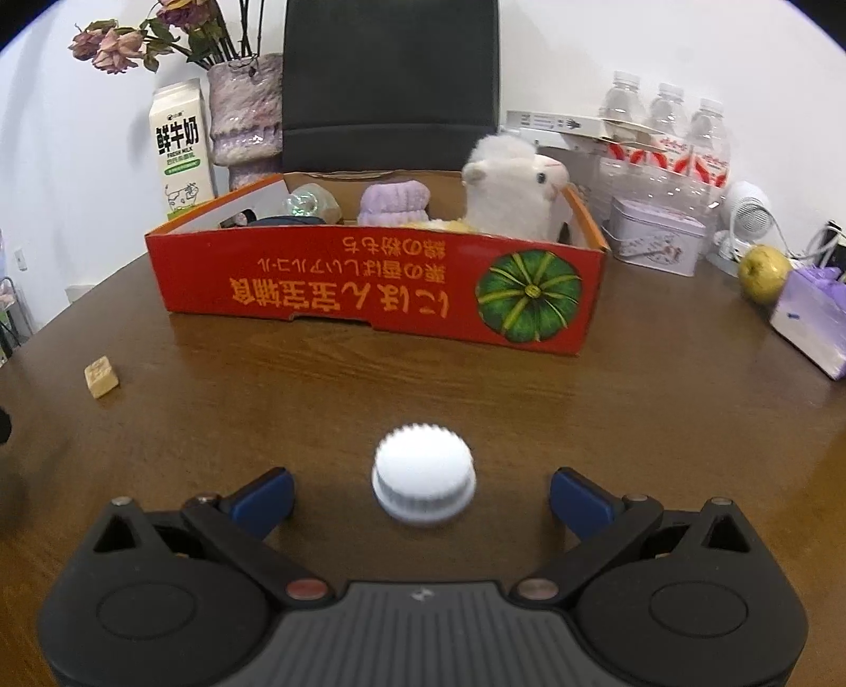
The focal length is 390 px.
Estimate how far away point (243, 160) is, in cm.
39.5
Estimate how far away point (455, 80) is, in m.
0.31
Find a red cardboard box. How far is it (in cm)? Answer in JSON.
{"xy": [468, 287], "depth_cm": 21.3}
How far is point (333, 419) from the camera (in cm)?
18.6
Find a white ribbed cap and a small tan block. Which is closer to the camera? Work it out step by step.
White ribbed cap: pixel (424, 475), depth ≈ 13.9 cm
Small tan block: pixel (101, 378), depth ≈ 19.2 cm
Comparison: 13.9 < 19.2
Answer: white ribbed cap
